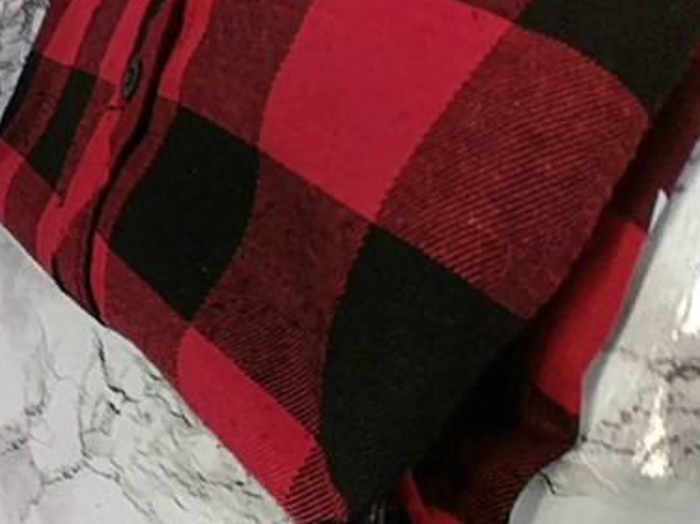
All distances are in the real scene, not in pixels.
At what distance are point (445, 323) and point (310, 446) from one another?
0.034 m

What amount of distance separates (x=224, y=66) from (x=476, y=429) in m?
0.099

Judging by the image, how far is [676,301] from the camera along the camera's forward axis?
125mm

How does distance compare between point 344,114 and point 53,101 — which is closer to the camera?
point 344,114

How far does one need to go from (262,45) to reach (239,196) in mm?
35

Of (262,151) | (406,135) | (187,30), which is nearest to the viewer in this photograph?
(406,135)

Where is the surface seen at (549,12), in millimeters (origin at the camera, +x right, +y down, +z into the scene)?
(37, -46, 109)

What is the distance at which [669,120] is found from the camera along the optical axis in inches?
4.85

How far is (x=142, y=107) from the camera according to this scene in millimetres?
166

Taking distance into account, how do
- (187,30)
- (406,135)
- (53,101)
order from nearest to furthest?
1. (406,135)
2. (187,30)
3. (53,101)

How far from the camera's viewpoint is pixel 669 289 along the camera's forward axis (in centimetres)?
12.6

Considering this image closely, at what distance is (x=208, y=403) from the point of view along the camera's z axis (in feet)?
0.438

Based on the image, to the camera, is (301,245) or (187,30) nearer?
(301,245)

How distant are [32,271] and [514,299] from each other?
220mm

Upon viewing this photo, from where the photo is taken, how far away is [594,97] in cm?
10.5

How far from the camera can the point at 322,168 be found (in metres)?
0.124

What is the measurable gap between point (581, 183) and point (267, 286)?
0.064 m

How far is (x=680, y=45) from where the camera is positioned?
10.9 centimetres

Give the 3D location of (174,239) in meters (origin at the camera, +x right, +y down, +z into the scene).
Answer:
(-0.041, -0.005, 0.146)

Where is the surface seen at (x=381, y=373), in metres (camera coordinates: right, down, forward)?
(0.005, 0.019, 0.110)

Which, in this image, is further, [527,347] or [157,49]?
[157,49]

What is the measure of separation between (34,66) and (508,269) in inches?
9.05

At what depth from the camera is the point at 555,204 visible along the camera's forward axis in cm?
10.6
